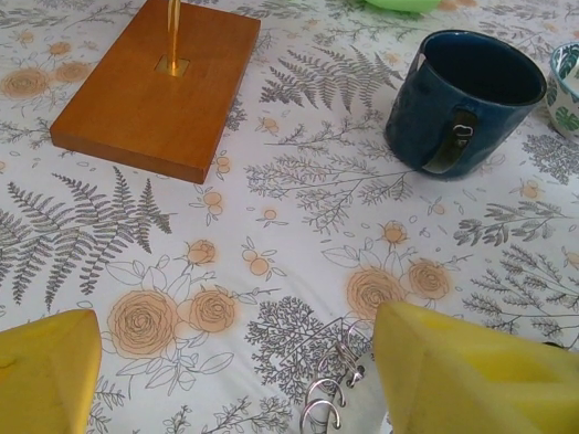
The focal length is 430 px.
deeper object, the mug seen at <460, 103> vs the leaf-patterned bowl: the leaf-patterned bowl
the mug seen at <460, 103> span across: 8.2 cm
